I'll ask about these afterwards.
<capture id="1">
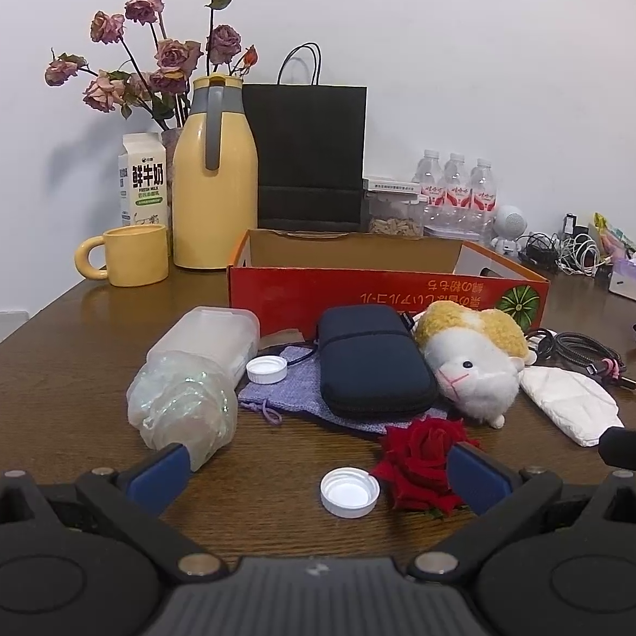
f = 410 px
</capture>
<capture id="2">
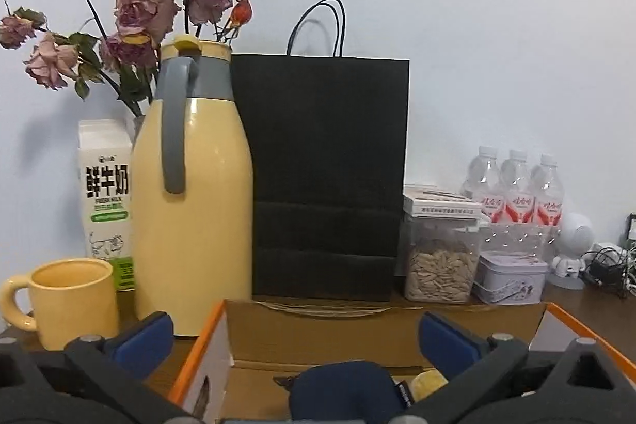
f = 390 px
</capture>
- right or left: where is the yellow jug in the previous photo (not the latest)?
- Left.
